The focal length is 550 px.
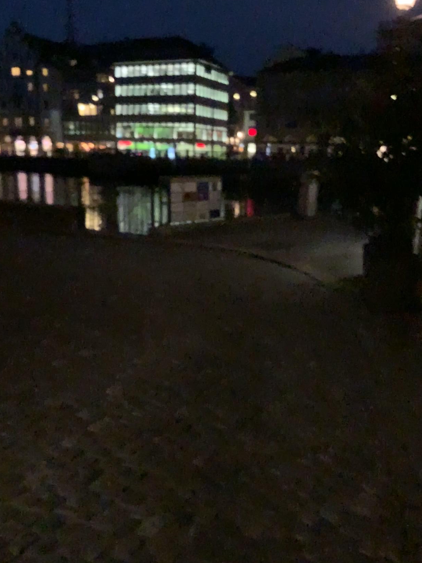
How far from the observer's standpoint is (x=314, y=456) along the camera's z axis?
256cm

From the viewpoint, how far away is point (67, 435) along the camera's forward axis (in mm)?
2695

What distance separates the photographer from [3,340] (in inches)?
161

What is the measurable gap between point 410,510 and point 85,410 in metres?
1.69

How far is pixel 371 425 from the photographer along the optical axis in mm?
2888

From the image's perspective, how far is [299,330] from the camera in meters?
4.51

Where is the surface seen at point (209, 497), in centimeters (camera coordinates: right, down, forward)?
(-1, 88, 222)

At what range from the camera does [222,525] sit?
205cm

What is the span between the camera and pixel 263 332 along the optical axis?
4409 mm

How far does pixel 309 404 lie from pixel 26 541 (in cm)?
171

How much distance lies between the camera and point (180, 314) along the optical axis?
487 cm

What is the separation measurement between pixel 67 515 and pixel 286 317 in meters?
3.08

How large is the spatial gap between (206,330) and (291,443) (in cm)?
185

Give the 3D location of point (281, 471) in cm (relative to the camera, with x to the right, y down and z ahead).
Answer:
(31, 84, 242)

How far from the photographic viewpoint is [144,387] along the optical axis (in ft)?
10.9

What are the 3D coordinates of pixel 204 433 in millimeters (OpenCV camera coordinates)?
(-34, 764, 2765)
